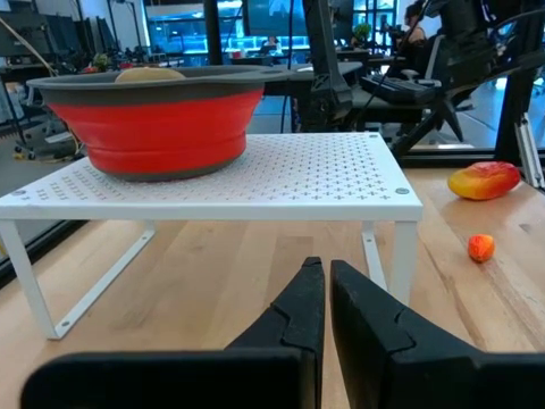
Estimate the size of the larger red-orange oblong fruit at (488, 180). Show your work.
Physical size ≈ 11.1 cm
Endpoints: (449, 180), (519, 180)
Apparent size = 519 - 449 = 70 px
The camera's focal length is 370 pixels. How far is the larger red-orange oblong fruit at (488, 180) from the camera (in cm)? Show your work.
Distance = focal length * physical size / apparent size = 370 * 11.1 / 70 = 58.7 cm
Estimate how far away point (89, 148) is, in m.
0.294
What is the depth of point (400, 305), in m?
0.075
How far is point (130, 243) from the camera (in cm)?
49.3
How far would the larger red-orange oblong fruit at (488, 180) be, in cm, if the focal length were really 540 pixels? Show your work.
Distance = focal length * physical size / apparent size = 540 * 11.1 / 70 = 85.6 cm
